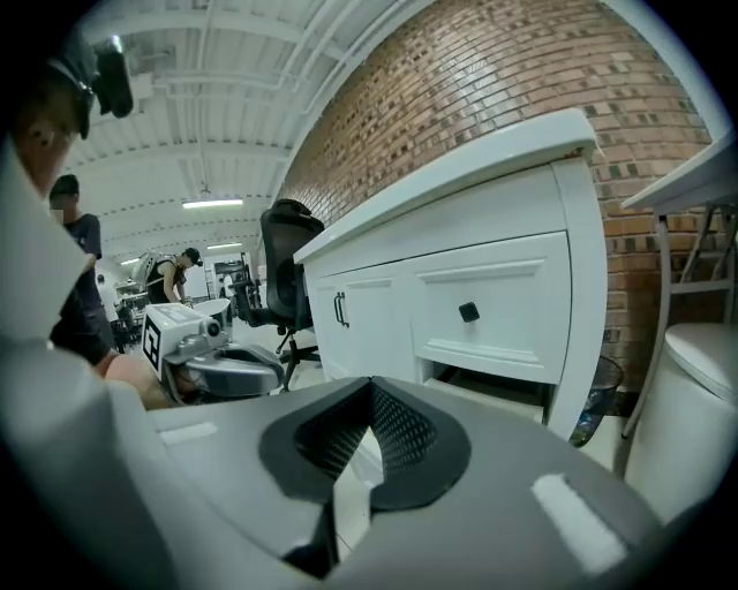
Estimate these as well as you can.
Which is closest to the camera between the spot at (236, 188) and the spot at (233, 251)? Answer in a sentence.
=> The spot at (236, 188) is closer.
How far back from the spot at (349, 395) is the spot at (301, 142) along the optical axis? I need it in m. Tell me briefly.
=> Roughly 1.662 metres farther from the camera.
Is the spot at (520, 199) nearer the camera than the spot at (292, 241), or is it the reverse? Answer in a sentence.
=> The spot at (520, 199) is closer to the camera.
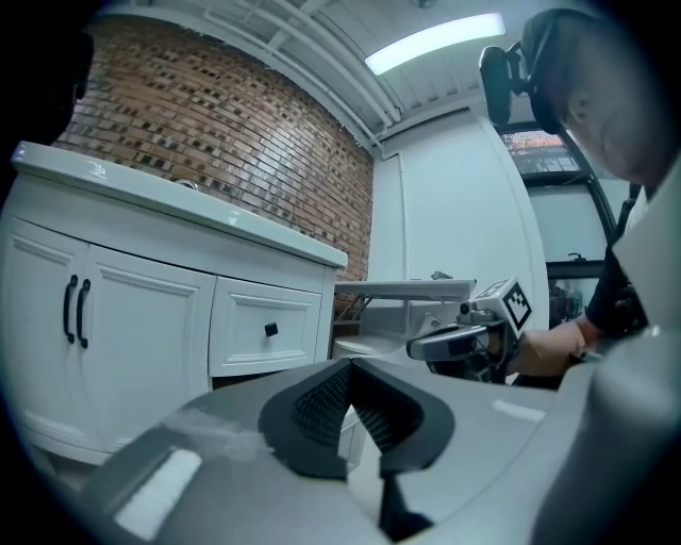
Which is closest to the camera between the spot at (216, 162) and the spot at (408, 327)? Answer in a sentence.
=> The spot at (216, 162) is closer.
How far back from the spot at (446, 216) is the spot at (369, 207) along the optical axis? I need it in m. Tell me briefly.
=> Roughly 0.452 metres farther from the camera.
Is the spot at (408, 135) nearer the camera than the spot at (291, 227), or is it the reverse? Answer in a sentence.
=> The spot at (291, 227) is closer to the camera.
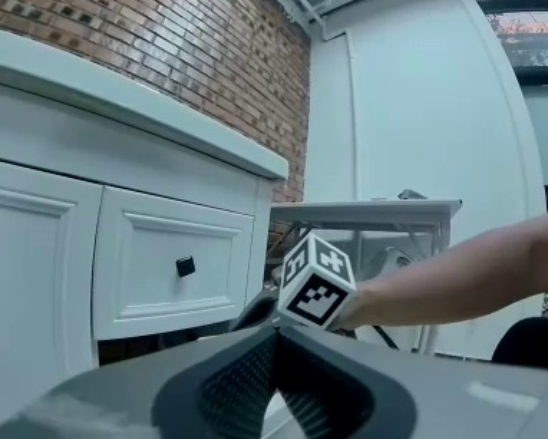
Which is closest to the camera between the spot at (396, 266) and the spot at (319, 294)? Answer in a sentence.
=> The spot at (319, 294) is closer.
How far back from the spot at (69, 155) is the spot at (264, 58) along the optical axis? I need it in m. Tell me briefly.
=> Roughly 0.895 metres farther from the camera.
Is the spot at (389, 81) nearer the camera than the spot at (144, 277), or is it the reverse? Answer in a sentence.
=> The spot at (144, 277) is closer to the camera.
